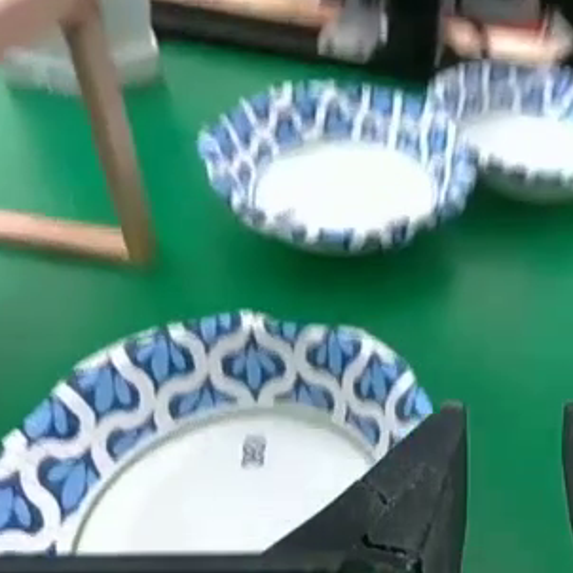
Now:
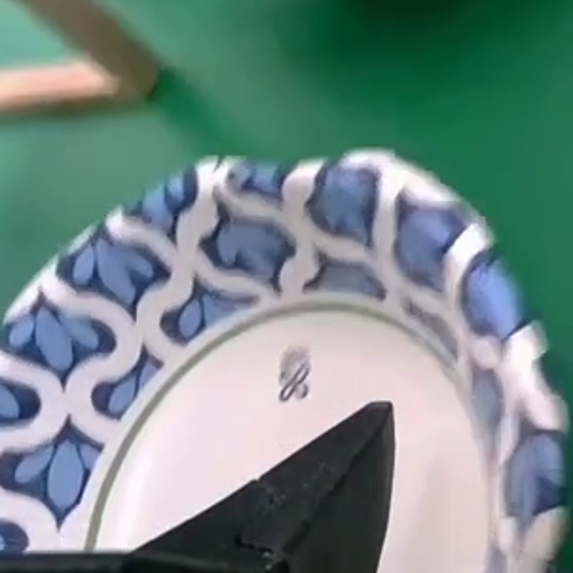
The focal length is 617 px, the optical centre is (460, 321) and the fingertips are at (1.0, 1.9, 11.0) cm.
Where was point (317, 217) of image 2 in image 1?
[310, 357]
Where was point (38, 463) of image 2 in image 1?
[62, 472]
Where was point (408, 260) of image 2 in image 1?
[364, 386]
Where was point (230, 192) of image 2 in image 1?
[263, 331]
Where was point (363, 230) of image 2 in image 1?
[338, 368]
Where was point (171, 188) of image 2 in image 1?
[221, 320]
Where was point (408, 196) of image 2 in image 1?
[377, 353]
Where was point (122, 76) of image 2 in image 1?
[131, 250]
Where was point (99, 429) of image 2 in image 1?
[102, 462]
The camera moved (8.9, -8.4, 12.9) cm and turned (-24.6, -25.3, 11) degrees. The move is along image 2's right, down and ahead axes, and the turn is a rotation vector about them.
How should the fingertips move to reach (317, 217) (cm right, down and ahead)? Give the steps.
Match in image 1: (310, 357)
Lens distortion: small
Without the rotation = (310, 357) rotated by (24.6, 25.3, -11) degrees = (572, 82)
Shift in x = 572 - 317 = 255 px
Pixels from centre = 572 - 460 = 112 px
Depth = (focal length * move right - pixels from centre * move ahead) / shift = (617 * 8.9 - 112 * 12.9) / 255 = (5491.3 - 1444.8) / 255 = 4046.5 / 255 = 15.9 cm
Right of the camera = (x - centre x) * depth / focal length = (317 - 460) * 15.9 / 617 = -3.7 cm
Down from the camera = (y - centre y) * depth / focal length = (217 - 321) * 15.9 / 617 = -2.7 cm
Offset = (right, down, depth) - fingertips = (-3.7, -2.7, 15.9) - (1.0, 1.9, 11.0) = (-4.7, -4.6, 4.9) cm
Would closing now pinch that exact spot? no
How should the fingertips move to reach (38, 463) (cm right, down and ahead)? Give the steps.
Match in image 1: (62, 472)
Lens distortion: small
Without the rotation = (62, 472) rotated by (24.6, 25.3, -11) degrees = (390, 235)
Shift in x = 390 - 38 = 352 px
Pixels from centre = 390 - 460 = -70 px
Depth = (focal length * move right - pixels from centre * move ahead) / shift = (617 * 8.9 - (-70) * 12.9) / 352 = (5491.3 - (-903)) / 352 = 6394.3 / 352 = 18.2 cm
Right of the camera: about -12.6 cm
Down from the camera: about 4.3 cm
Offset = (right, down, depth) - fingertips = (-12.6, 4.3, 18.2) - (1.0, 1.9, 11.0) = (-13.6, 2.4, 7.2) cm
Would closing now pinch that exact spot? no
